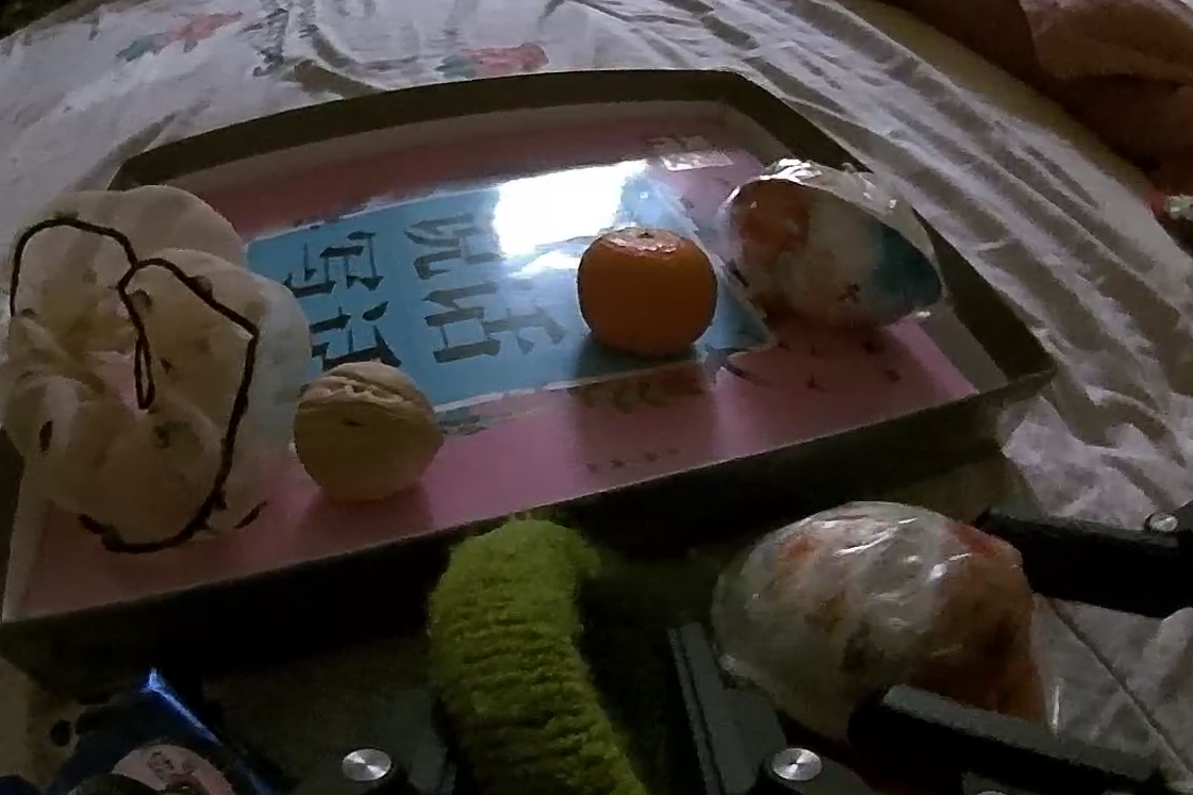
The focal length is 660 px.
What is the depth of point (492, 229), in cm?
22.4
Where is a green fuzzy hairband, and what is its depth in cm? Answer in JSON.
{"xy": [558, 678], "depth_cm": 8.6}
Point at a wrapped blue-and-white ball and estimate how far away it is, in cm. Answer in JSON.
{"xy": [829, 258], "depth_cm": 17.2}
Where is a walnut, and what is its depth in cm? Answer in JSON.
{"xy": [368, 433], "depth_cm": 14.0}
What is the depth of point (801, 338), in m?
0.20
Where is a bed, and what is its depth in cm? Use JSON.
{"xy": [494, 7], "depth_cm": 39.1}
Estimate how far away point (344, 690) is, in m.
0.13
